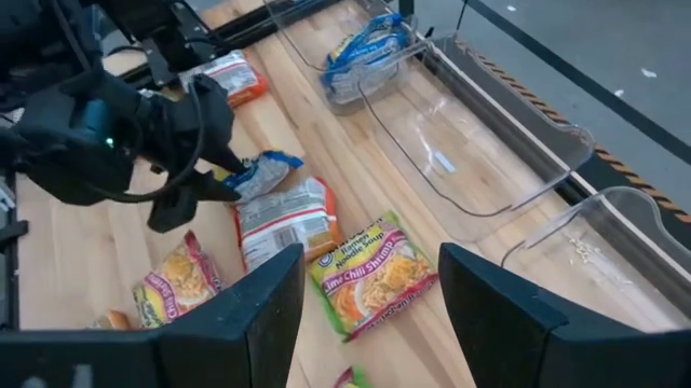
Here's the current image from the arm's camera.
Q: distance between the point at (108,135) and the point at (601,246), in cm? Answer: I'd say 52.1cm.
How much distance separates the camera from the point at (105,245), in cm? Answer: The camera is 52.9cm from the point at (105,245).
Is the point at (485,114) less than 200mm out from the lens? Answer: No.
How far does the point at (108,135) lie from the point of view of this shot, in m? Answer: Somewhere near 0.264m.
